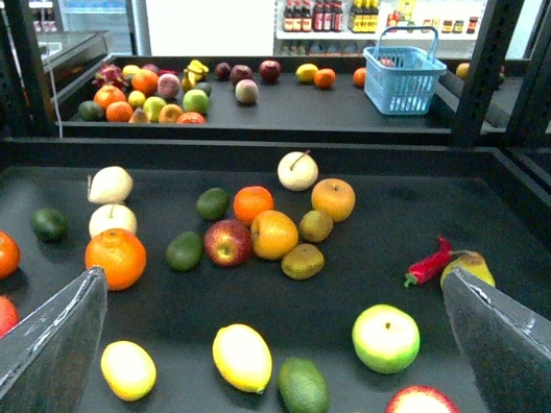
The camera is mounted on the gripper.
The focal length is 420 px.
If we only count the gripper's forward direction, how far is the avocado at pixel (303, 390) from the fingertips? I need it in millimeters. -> 223
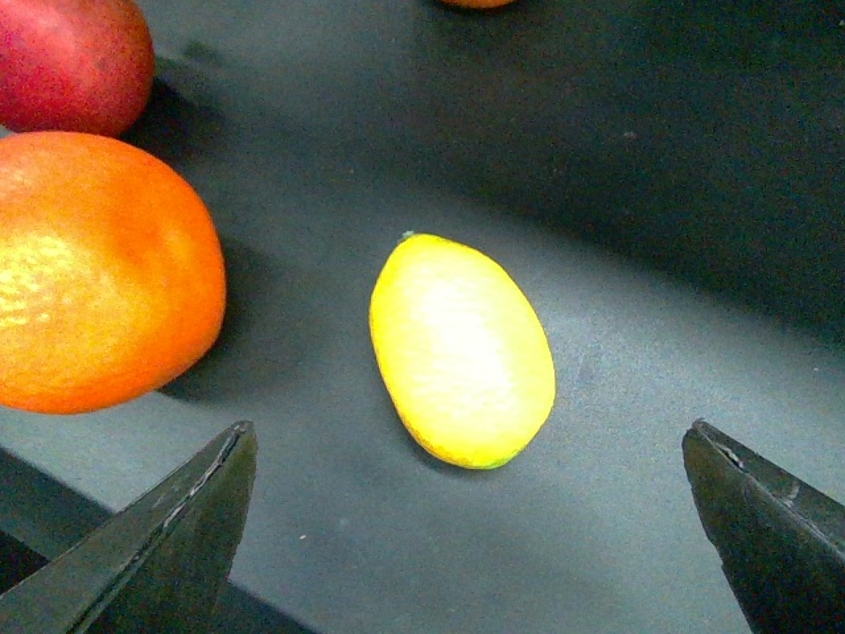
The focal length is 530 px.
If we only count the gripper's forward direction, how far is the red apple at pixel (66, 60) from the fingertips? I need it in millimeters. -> 151
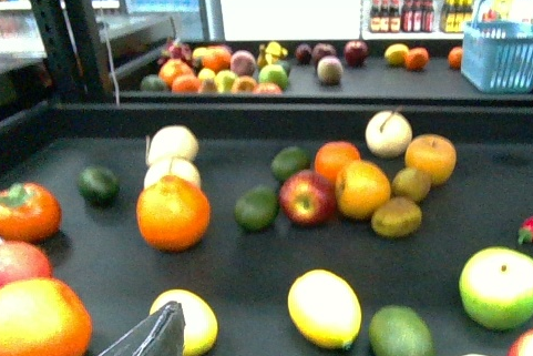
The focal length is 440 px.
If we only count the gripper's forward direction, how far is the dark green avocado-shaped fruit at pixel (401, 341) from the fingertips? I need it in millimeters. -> 227
